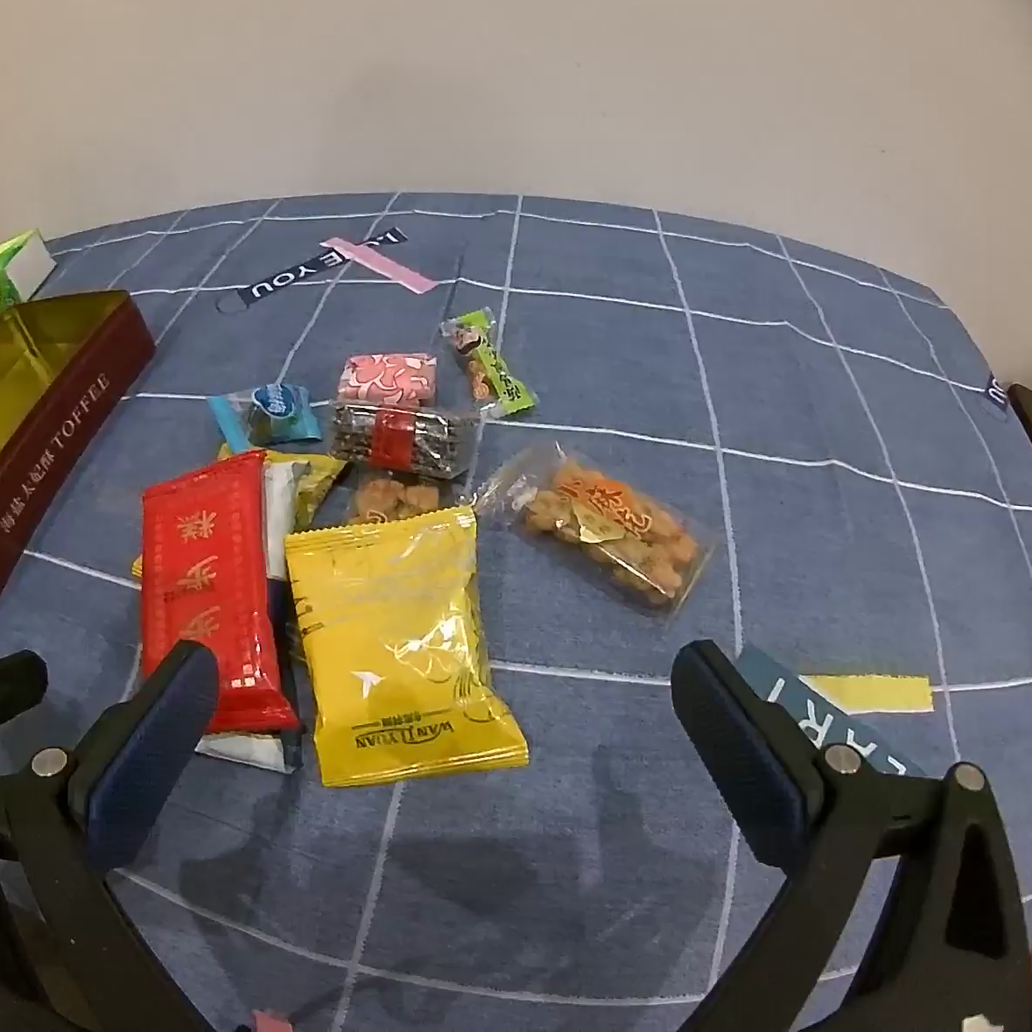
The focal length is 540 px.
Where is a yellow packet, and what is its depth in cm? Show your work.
Position in the image: (404, 648)
Edges: (306, 666), (483, 637)
Span in the image = √((483 − 306)² + (666 − 637)²) = 179 px
Actual span ≈ 6.2 cm
Distance = focal length × actual span ÷ span in the image = 540 × 6.2 ÷ 179 = 18.7 cm
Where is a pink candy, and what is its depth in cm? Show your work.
Position in the image: (387, 381)
Edges: (339, 380), (435, 380)
Span in the image = 435 − 339 = 96 px
Actual span ≈ 4.9 cm
Distance = focal length × actual span ÷ span in the image = 540 × 4.9 ÷ 96 = 27.6 cm
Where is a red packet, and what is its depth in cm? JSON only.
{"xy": [207, 586], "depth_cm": 17.9}
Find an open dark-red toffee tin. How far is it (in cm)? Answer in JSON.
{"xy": [45, 455], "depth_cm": 25.3}
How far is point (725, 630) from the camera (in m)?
0.196
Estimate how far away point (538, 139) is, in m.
0.403
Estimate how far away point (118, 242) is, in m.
0.486
